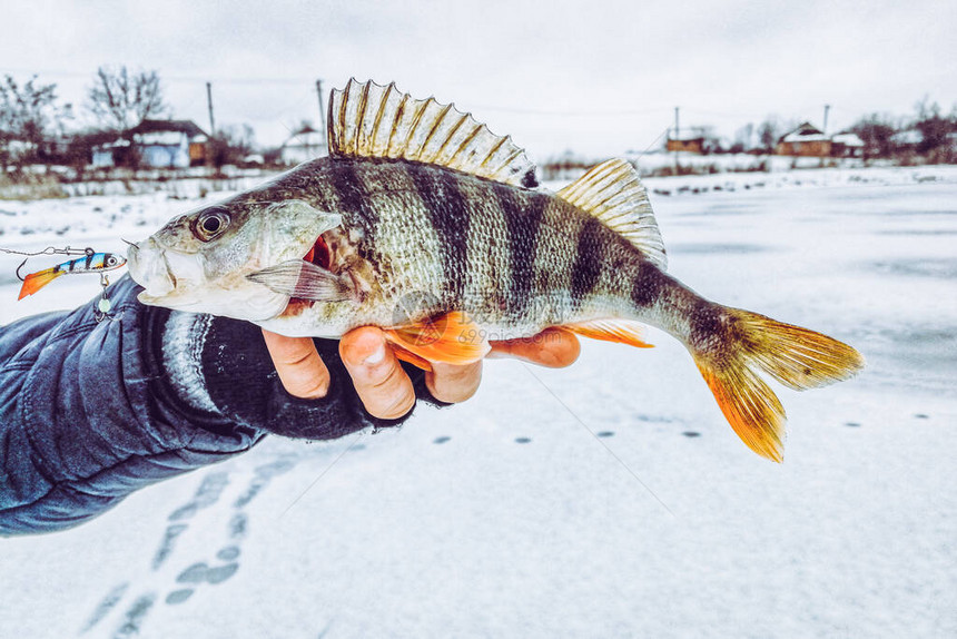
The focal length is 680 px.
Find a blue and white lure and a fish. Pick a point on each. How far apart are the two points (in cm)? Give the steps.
Blue and white lure: pixel (74, 268), depth ≈ 24.4 cm
Fish: pixel (467, 257), depth ≈ 25.9 cm
Offset across the image ≈ 14.2 cm
Depth offset = 25.9 - 24.4 = 1.5 cm
Total distance = √(offset across the image² + depth offset²) = √(14.2² + 1.5²) = 14.3 cm
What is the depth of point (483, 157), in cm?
27.8
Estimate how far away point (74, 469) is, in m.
0.313
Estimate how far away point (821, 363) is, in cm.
24.5
